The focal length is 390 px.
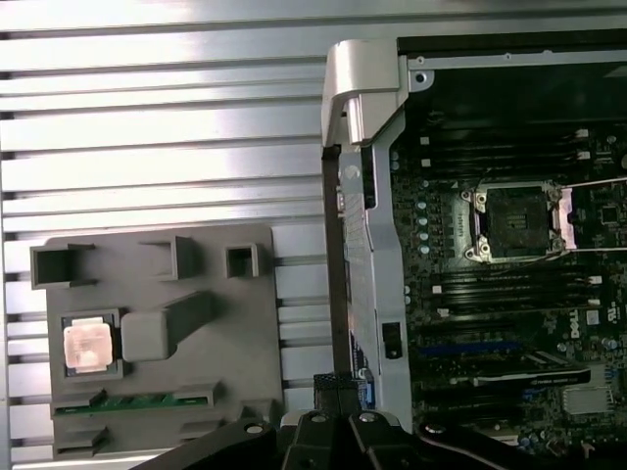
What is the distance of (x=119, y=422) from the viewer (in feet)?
1.200

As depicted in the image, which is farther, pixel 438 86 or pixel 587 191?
pixel 587 191

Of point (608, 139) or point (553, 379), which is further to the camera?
point (608, 139)

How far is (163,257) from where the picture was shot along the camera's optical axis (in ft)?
1.221

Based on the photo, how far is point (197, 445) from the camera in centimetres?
9.5

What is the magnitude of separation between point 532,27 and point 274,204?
0.320 metres

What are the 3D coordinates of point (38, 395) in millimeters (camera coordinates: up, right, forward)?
(-151, -264, 372)

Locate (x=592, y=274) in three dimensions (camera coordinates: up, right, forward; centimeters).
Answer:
(-3.3, 26.1, 35.7)

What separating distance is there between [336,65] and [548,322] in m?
0.310

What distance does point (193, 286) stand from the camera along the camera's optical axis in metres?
0.372

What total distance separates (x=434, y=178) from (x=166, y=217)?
0.260 m

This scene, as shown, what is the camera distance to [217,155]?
383 millimetres

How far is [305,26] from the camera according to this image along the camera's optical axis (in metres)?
0.388

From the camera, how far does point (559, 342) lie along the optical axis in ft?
1.194

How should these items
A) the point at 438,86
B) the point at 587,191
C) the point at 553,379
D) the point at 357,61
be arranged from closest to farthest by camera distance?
the point at 357,61
the point at 438,86
the point at 553,379
the point at 587,191

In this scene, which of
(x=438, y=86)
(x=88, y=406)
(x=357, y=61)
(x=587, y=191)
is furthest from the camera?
(x=587, y=191)

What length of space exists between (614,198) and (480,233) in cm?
13.8

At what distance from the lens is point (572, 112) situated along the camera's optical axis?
0.337m

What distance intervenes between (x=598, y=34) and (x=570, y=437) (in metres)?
0.345

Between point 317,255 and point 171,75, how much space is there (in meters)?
0.230

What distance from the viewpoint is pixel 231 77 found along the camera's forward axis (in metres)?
0.385

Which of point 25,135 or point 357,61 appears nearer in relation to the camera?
point 357,61

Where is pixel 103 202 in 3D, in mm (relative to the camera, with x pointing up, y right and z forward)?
(36, -205, 380)
